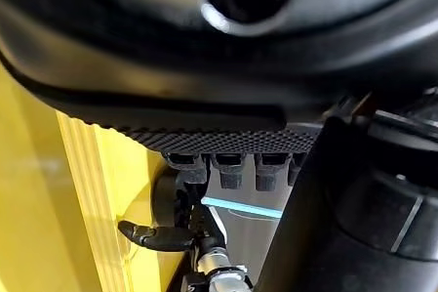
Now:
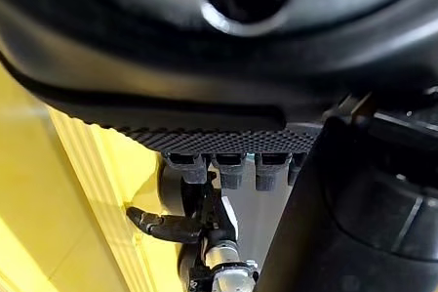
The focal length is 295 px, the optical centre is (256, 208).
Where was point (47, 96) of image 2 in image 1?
on the gripper
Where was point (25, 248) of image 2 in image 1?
[7, 291]
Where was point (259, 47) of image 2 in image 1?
on the gripper
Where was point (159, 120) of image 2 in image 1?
on the gripper
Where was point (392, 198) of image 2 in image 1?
on the gripper
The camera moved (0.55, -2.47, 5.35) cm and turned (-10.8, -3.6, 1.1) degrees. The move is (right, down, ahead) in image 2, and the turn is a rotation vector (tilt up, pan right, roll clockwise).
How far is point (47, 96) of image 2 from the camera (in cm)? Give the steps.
In image 1: it moves with the camera, so can't triangulate
Depth ≈ 5.7 cm
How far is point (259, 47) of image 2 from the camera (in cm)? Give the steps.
In image 1: it moves with the camera, so can't triangulate
Depth ≈ 4.5 cm
